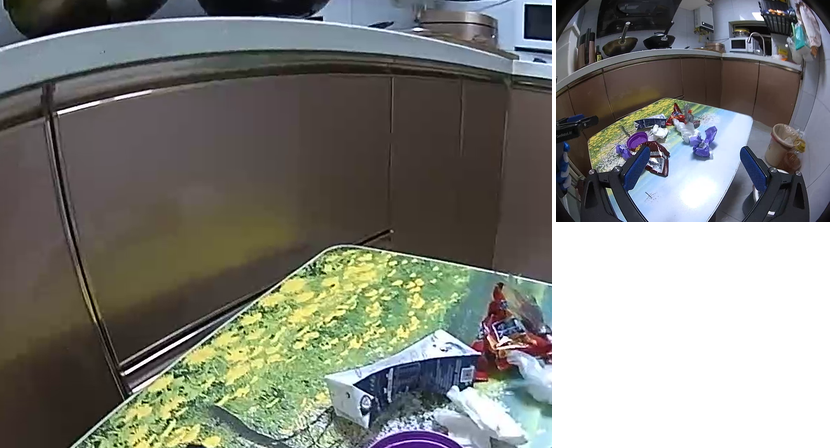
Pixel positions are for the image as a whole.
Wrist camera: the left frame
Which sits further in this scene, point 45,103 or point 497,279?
point 497,279

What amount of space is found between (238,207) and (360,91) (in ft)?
0.944

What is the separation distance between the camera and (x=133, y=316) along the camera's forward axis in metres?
0.491

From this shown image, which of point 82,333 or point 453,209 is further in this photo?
point 453,209

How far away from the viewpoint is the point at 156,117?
467 millimetres

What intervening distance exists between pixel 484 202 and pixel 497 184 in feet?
0.366

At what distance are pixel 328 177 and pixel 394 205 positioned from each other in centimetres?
20.8

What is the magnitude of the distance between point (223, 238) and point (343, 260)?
0.595ft

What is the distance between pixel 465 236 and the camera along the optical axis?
1.076 m

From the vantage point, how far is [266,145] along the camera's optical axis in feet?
1.913

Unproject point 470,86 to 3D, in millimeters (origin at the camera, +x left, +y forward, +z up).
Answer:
(-441, 935, 356)

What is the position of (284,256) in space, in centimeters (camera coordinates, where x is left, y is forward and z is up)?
(-1.3, 64.8, -4.9)

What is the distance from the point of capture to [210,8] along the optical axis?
859mm

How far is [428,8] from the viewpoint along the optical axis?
166.3 cm

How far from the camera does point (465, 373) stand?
0.323 meters

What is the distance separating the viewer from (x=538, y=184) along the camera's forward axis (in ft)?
3.584

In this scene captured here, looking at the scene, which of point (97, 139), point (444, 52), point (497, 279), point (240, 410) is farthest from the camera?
point (444, 52)
